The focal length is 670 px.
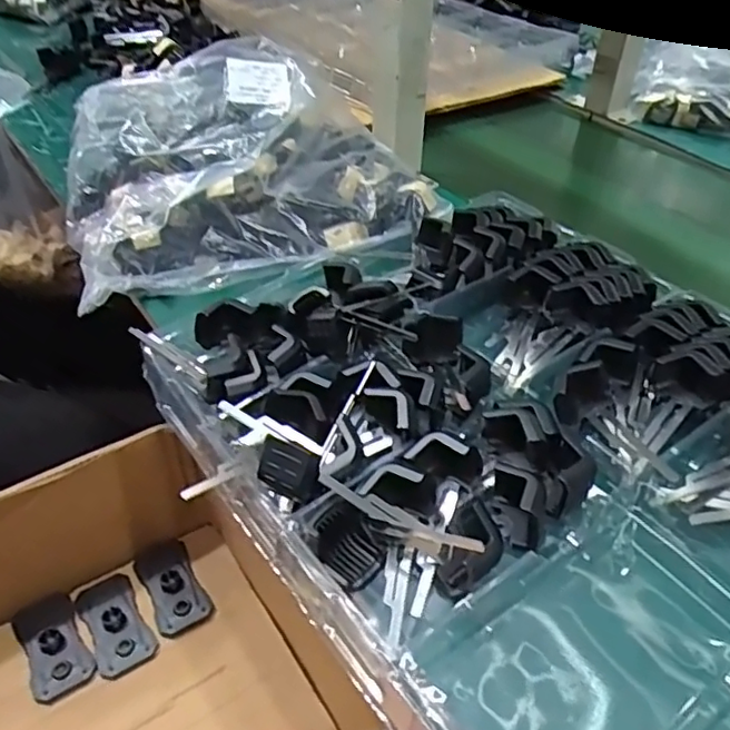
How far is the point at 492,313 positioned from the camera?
0.530m

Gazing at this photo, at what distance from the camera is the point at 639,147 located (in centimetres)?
90.9

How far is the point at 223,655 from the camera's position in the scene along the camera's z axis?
0.715 meters

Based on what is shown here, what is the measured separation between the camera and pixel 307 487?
0.379 meters

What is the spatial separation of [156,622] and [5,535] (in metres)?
0.183

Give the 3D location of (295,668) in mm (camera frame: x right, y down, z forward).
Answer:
(-74, 324, 717)

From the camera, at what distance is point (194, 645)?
724 millimetres

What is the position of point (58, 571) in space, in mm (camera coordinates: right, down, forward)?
(-348, 234, 760)

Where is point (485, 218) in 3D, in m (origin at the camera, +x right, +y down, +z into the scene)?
(0.105, -0.127, 0.582)

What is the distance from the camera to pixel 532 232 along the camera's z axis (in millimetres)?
566

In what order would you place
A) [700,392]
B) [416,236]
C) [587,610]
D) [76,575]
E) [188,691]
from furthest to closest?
[76,575] → [188,691] → [416,236] → [700,392] → [587,610]

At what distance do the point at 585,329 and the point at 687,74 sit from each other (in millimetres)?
610

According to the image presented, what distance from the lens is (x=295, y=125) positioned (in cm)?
66.4

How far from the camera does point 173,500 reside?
792mm

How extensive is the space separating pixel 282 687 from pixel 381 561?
417mm

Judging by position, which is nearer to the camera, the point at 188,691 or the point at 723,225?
the point at 188,691

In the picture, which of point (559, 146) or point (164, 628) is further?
point (559, 146)

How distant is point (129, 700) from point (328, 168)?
1.880 ft

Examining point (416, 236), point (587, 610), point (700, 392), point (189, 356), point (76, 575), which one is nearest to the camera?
point (587, 610)

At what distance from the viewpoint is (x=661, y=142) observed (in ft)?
2.740

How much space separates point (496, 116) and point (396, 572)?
2.488 ft

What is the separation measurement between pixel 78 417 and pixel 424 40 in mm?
795

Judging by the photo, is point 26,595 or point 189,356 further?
point 26,595
